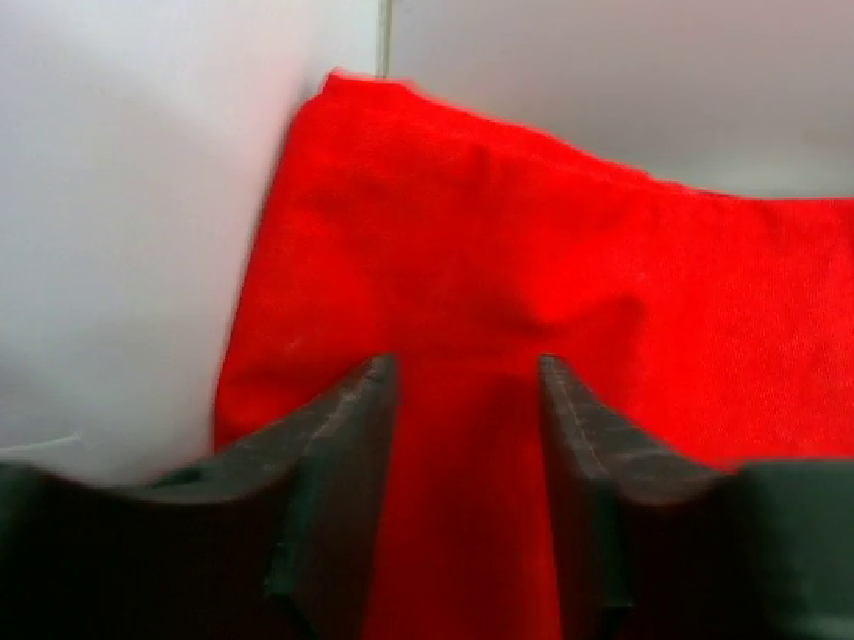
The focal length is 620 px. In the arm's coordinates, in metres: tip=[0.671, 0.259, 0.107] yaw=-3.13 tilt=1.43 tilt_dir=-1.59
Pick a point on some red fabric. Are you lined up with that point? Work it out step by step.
Red fabric: pixel (444, 238)
Where the gripper would land if lowered straight down: (461, 377)
Error right in the picture ≈ -0.007 m
Error up in the picture ≈ 0.030 m
Picture right, in the arm's axes = (cos(yaw), sin(yaw)) = (cos(-3.13), sin(-3.13)) = (-1.000, -0.012)
Picture up, in the arm's axes = (-sin(yaw), cos(yaw)) = (0.012, -1.000)
Move = error right * picture right + error up * picture up = -0.007 * (-1.000, -0.012) + 0.030 * (0.012, -1.000) = (0.007, -0.030) m
Goal = tip + move = (0.671, 0.259) + (0.007, -0.030) = (0.678, 0.229) m
Distance to move = sqrt(0.007^2 + (-0.030)^2) = 0.031 m
Lined up (within 0.02 m)? 0.031 >= 0.02, so no
